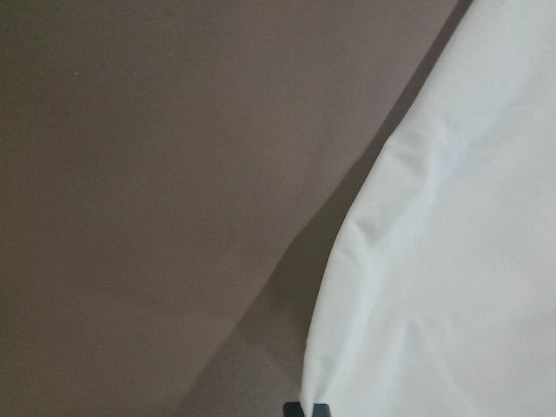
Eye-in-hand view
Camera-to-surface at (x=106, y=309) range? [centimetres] 19.6cm.
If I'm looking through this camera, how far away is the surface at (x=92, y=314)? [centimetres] 19.5cm.
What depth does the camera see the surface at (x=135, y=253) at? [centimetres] 19.8cm.
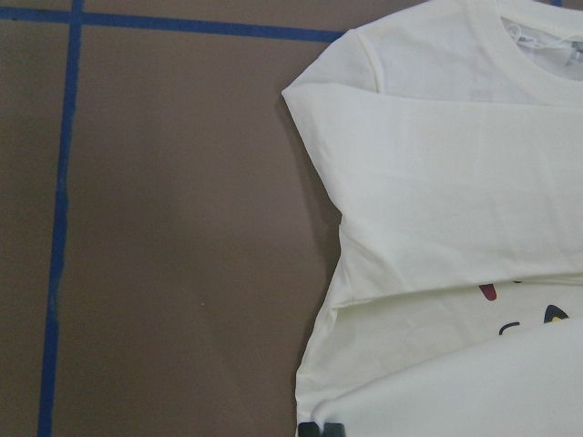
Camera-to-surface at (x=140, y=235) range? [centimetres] 32.9cm.
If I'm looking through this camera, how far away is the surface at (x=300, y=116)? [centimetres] 34.1cm.
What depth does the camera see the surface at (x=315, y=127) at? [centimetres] 34.1cm.
